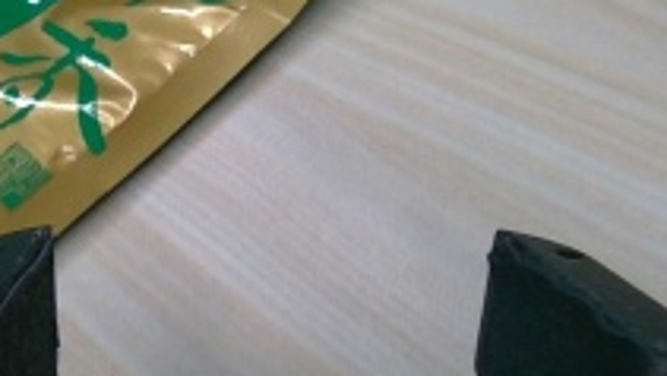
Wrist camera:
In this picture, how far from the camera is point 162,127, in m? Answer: 0.166 m
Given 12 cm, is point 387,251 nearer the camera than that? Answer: no
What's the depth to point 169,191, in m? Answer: 0.162 m
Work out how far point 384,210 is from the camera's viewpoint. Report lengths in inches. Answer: 6.3 in
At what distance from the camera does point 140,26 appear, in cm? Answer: 17.8 cm
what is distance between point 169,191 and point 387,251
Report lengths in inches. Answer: 2.1 in
